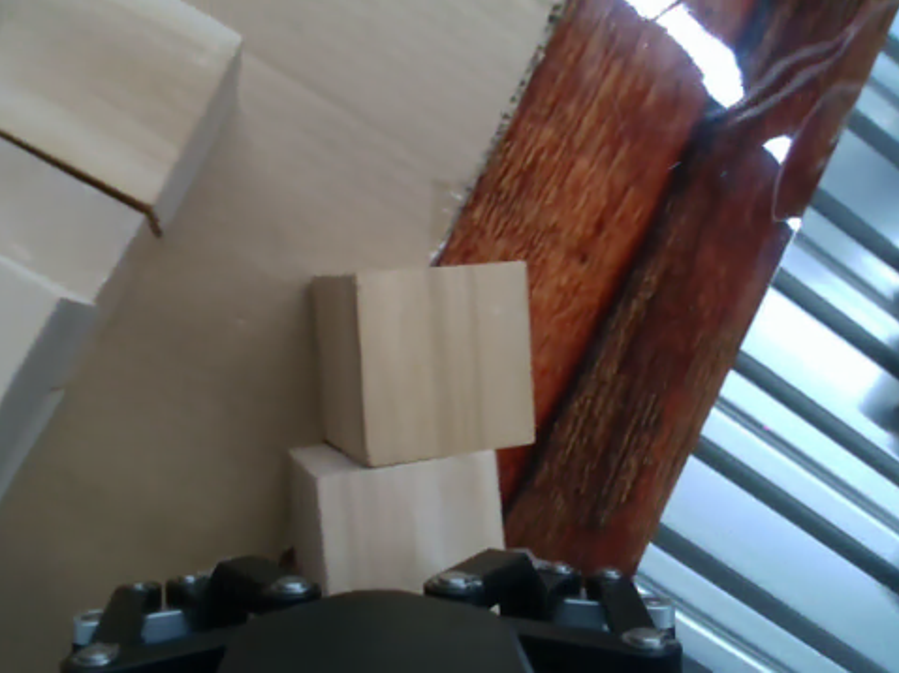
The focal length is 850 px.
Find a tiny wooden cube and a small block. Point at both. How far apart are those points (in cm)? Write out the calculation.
Tiny wooden cube: pixel (422, 328), depth ~ 26.5 cm
Small block: pixel (395, 521), depth ~ 26.4 cm
Offset in the image plane ~ 6.1 cm
Depth offset = 26.5 - 26.4 = 0.1 cm
Distance = sqrt(offset in the image plane**2 + depth offset**2) = sqrt(6.1**2 + 0.1**2) = 6.1 cm
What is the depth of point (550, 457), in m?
0.34
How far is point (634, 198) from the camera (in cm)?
35.0
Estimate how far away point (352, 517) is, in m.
0.26
